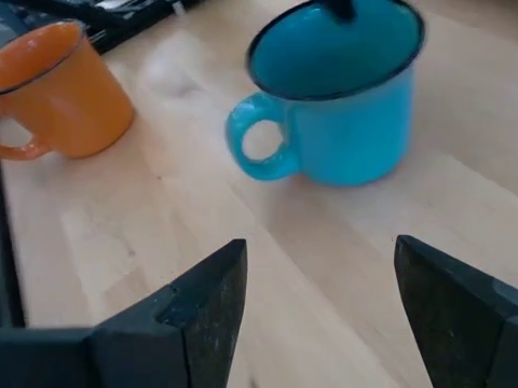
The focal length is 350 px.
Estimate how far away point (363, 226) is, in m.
0.245
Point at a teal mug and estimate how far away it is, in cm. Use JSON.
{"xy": [338, 102], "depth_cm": 19.3}
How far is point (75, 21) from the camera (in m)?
0.460
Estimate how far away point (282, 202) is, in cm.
27.4
